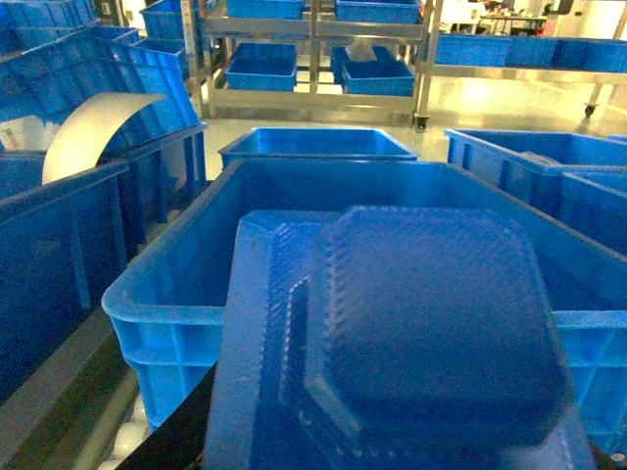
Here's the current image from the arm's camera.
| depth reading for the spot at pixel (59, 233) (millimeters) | 405 |
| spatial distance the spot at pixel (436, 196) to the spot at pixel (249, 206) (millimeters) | 280 |
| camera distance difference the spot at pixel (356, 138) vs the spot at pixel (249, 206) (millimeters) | 417 |
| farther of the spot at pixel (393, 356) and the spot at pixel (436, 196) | spot at pixel (436, 196) |
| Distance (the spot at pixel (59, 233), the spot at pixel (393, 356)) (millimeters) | 446 |
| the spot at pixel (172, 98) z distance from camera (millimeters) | 811 |
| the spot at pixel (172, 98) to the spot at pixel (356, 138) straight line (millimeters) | 439 |
